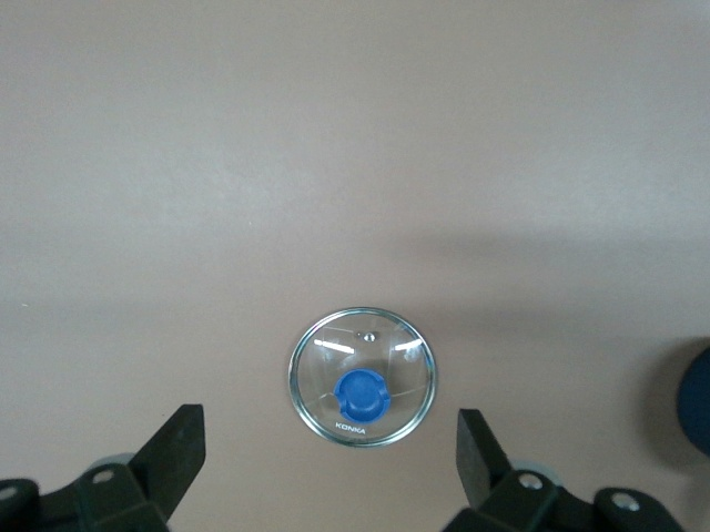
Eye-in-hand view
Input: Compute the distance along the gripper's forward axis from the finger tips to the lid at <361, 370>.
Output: 28.9 cm
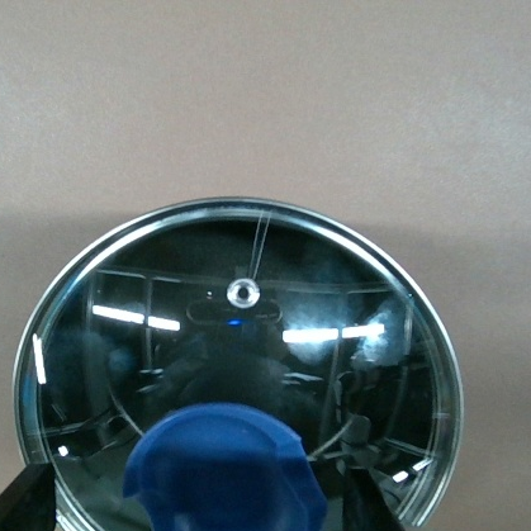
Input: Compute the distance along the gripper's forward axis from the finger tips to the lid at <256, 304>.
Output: 2.3 cm
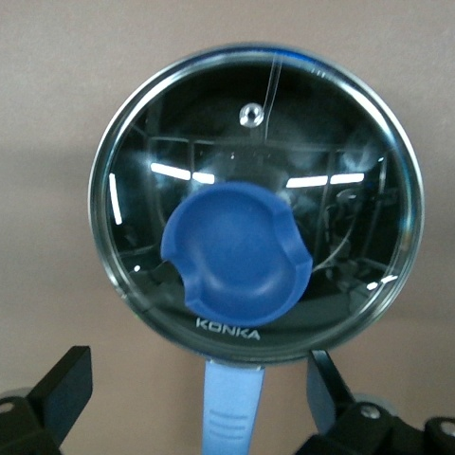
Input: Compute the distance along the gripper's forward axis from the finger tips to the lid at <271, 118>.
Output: 1.0 cm
